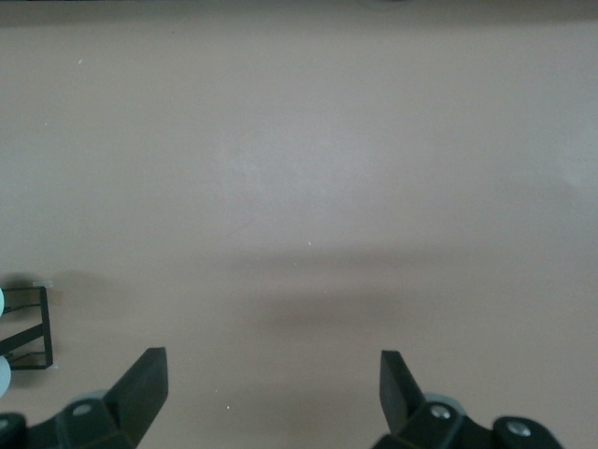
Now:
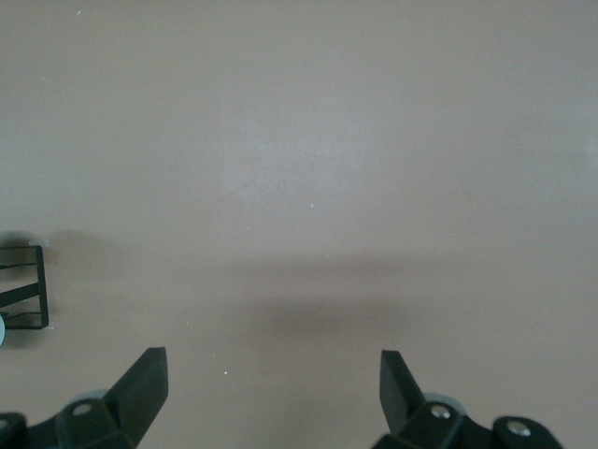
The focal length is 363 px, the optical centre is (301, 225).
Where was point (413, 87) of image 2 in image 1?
[404, 127]
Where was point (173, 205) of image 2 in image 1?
[174, 245]
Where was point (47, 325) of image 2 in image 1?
[51, 364]
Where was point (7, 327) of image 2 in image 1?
[13, 368]
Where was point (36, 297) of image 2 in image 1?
[41, 338]
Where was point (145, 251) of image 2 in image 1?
[147, 289]
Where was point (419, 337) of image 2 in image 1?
[416, 367]
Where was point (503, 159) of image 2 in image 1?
[492, 194]
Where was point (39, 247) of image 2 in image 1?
[43, 288]
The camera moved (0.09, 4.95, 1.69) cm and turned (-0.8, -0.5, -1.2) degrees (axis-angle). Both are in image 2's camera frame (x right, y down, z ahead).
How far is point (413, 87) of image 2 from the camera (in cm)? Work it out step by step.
In image 1: (404, 127)
Lens distortion: small
Without the rotation = (404, 127) rotated by (0.8, 0.5, 1.2) degrees = (410, 124)
Disparity in y = 124 - 87 = 37 px
Pixels from centre = 124 - 225 = -101 px
Depth = (focal length * move down - pixels from centre * move ahead) / disparity = (363 * 4.95 - (-101) * 1.69) / 37 = (1796.85 - (-170.69)) / 37 = 1967.54 / 37 = 53.2 cm
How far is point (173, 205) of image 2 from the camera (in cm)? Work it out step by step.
In image 1: (174, 245)
Lens distortion: small
Without the rotation = (174, 245) rotated by (0.8, 0.5, 1.2) degrees = (177, 237)
Disparity in y = 237 - 205 = 32 px
Pixels from centre = 237 - 225 = 12 px
Depth = (focal length * move down - pixels from centre * move ahead) / disparity = (363 * 4.95 - 12 * 1.69) / 32 = (1796.85 - 20.28) / 32 = 1776.57 / 32 = 55.5 cm
